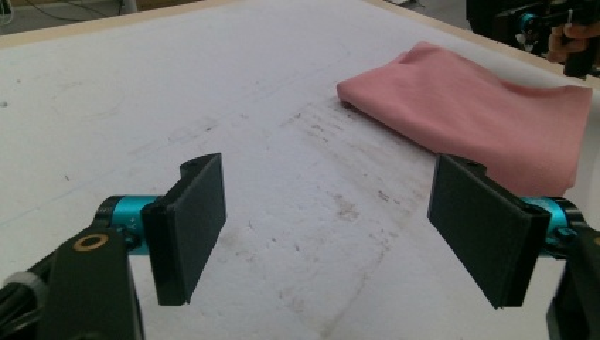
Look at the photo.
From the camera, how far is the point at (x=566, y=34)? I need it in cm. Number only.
31.0

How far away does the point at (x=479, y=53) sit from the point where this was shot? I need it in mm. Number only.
440

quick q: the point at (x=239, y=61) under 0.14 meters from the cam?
Nope.

